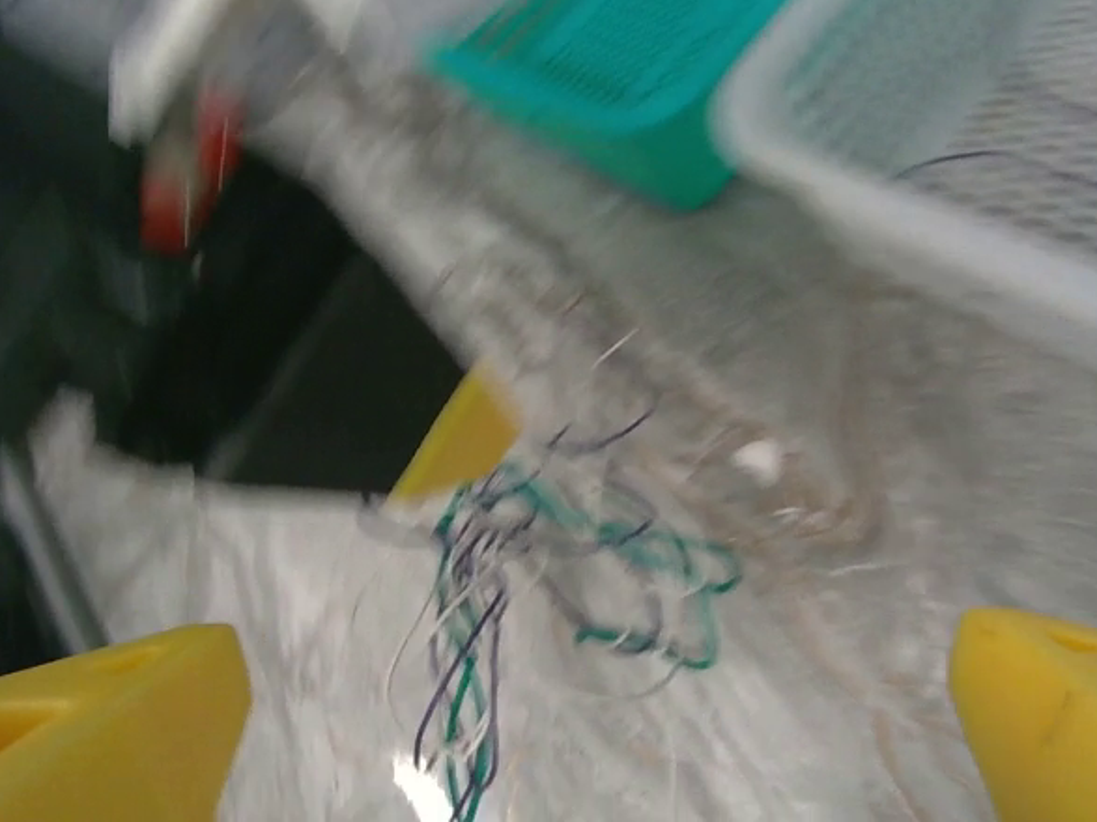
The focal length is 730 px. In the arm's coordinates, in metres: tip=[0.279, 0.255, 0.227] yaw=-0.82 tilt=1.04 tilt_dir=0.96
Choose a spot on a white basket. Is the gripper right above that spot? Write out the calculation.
White basket: at (892, 66)
Where the gripper would land: (793, 764)
Gap right in the image ≈ 0.093 m
Gap up in the image ≈ 0.265 m
Image right, in the arm's axes = (cos(yaw), sin(yaw)) = (cos(-0.82), sin(-0.82)) = (0.682, -0.731)
Image up, in the arm's axes = (-sin(yaw), cos(yaw)) = (0.731, 0.682)
Move = gap right · image right + gap up · image up = 0.093 · (0.682, -0.731) + 0.265 · (0.731, 0.682) = (0.257, 0.113) m
Target = tip + move = (0.279, 0.255) + (0.257, 0.113) = (0.536, 0.368) m
Length of the move = √(0.257² + 0.113²) = 0.281 m
Lined up (within 0.02 m)? 0.281 ≥ 0.02, so no
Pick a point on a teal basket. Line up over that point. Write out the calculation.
Teal basket: at (606, 60)
Where the gripper would land: (793, 764)
Gap right in the image ≈ -0.052 m
Gap up in the image ≈ 0.401 m
Image right, in the arm's axes = (cos(yaw), sin(yaw)) = (cos(-0.82), sin(-0.82)) = (0.682, -0.731)
Image up, in the arm's axes = (-sin(yaw), cos(yaw)) = (0.731, 0.682)
Move = gap right · image right + gap up · image up = -0.052 · (0.682, -0.731) + 0.401 · (0.731, 0.682) = (0.258, 0.311) m
Target = tip + move = (0.279, 0.255) + (0.258, 0.311) = (0.537, 0.566) m
Length of the move = √(0.258² + 0.311²) = 0.404 m
Lined up before moving (within 0.02 m)? 0.404 ≥ 0.02, so no
